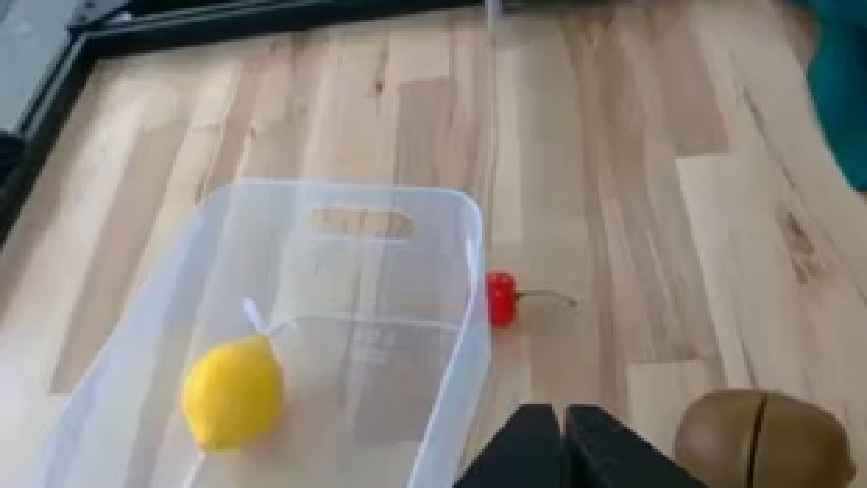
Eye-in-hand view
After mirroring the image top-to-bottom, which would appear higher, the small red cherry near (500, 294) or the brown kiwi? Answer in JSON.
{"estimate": "the brown kiwi"}
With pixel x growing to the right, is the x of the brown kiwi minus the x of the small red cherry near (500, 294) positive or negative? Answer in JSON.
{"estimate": "positive"}
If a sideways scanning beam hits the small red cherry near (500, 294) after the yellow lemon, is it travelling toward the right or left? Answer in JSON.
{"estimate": "right"}
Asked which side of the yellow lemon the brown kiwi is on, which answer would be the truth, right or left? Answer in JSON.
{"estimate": "right"}
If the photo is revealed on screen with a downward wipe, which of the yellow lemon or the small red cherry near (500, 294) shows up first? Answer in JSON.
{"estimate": "the small red cherry"}
